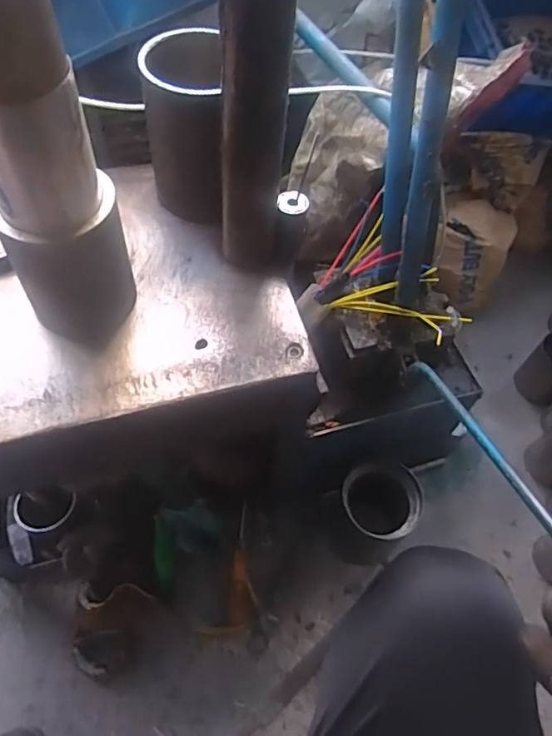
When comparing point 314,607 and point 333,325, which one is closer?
point 333,325

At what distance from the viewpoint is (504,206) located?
1145 millimetres

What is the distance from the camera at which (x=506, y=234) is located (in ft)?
3.687

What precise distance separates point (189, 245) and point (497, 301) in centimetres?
80.2

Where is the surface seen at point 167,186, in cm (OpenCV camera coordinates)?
(-13.7, -23.2, 68.9)

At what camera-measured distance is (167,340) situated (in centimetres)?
61.5

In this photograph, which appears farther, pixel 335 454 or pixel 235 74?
pixel 335 454

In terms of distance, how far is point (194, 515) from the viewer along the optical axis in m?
0.888

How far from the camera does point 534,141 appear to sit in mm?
1102

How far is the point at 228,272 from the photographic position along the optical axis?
2.214 feet

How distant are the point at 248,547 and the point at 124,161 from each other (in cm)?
62.2

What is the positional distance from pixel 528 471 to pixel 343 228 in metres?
0.597

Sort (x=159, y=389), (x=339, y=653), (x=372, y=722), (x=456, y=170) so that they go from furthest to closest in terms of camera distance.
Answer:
(x=456, y=170), (x=159, y=389), (x=339, y=653), (x=372, y=722)

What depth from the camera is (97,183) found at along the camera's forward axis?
0.500 m

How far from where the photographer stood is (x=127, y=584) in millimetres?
828

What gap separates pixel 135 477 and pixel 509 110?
94.4cm

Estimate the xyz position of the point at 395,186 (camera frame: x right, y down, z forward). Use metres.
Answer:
(0.141, -0.213, 0.631)

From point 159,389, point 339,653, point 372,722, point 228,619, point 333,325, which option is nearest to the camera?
point 372,722

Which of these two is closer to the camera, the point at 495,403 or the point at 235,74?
the point at 235,74

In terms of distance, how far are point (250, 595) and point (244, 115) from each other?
70.5 cm

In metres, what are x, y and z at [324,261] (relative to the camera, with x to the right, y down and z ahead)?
(0.073, -0.163, 0.823)

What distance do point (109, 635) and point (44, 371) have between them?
446mm

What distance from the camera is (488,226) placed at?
110.6 cm
